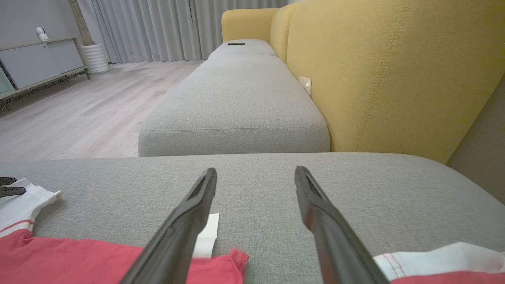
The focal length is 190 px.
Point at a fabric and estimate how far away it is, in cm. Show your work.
Location: (239, 109)
Edges: (158, 106), (313, 102)
Size in the image = √((313 − 158)² + (106 − 102)²) = 155 px
Real size ≈ 49.5 cm
Depth = focal length × real size ÷ size in the image = 190 × 49.5 ÷ 155 = 60.7 cm
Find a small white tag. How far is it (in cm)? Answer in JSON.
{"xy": [305, 82], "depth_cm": 81.1}
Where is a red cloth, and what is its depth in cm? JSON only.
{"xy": [41, 259], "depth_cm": 17.8}
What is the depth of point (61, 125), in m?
1.344
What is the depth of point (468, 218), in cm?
22.8
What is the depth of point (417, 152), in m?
0.478
